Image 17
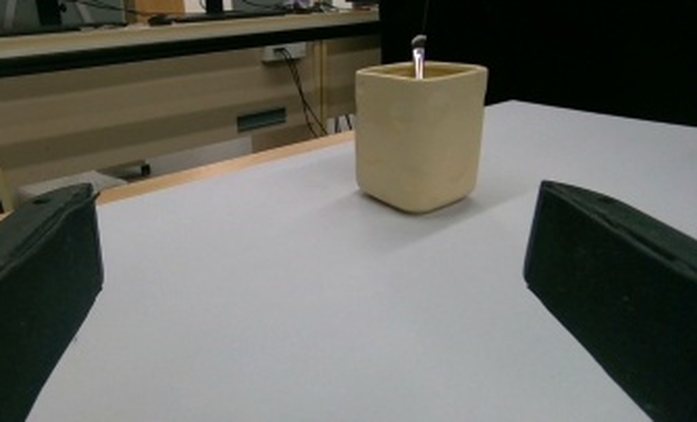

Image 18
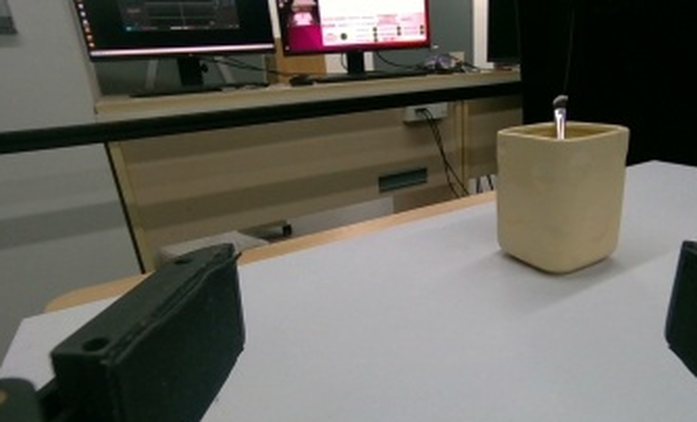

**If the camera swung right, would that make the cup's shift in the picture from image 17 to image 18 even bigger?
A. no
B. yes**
A

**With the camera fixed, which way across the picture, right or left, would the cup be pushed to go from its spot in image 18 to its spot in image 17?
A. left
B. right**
A

